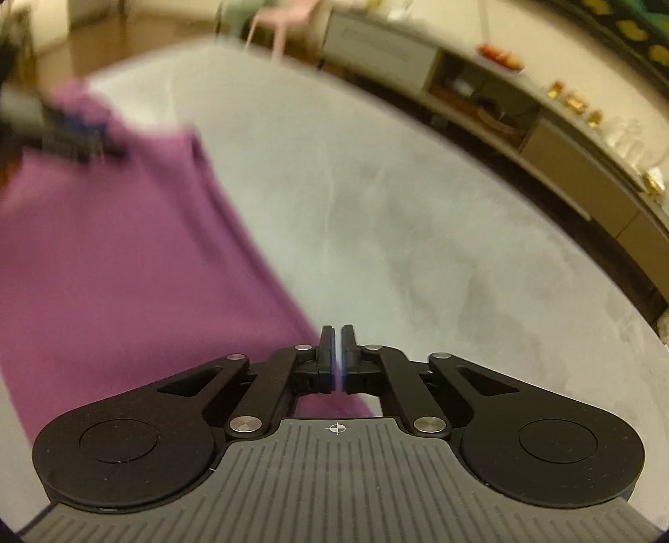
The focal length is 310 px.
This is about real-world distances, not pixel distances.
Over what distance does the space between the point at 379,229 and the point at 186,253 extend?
163 millimetres

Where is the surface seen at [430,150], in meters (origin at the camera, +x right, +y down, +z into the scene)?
(0.116, -0.155, 0.371)

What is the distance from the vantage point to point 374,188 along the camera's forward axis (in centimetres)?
30.4

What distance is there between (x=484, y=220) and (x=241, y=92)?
369 millimetres

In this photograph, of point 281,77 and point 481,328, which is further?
point 281,77

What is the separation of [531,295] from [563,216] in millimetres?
1202

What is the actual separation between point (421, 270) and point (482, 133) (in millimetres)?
1135

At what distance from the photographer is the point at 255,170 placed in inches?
11.35

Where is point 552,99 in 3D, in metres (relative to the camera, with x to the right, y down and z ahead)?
(0.930, -0.748, 0.973)

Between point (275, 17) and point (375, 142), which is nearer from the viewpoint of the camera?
point (375, 142)

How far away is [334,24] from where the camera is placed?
115.3cm

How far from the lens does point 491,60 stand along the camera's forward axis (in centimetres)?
100.5

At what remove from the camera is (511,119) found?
3.768 feet

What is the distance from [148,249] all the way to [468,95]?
4.620 ft

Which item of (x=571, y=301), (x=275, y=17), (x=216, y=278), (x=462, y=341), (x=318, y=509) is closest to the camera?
(x=318, y=509)

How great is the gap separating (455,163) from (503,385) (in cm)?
35.4

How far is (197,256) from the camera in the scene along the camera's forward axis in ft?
0.62

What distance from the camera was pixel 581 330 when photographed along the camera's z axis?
0.837 feet

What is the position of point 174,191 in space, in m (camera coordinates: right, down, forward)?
(-0.116, -0.055, 0.191)

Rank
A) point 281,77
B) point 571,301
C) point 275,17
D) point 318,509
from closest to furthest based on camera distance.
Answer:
point 318,509 → point 571,301 → point 281,77 → point 275,17

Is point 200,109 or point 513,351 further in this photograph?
point 200,109

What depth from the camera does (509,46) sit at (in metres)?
1.02

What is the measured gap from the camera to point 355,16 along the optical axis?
1070 millimetres
